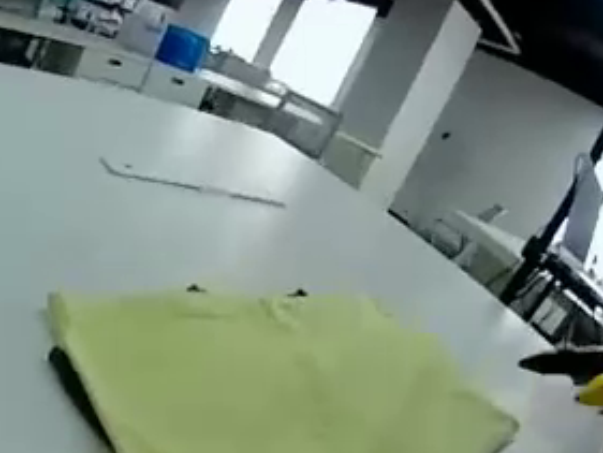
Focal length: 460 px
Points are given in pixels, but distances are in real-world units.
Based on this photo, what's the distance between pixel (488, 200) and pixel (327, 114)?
around 2.81 meters

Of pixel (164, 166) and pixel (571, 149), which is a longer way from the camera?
pixel (571, 149)

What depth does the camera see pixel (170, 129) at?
around 0.84 meters

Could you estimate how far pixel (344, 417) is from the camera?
around 0.28 meters

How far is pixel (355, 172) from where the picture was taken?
around 4.09 meters

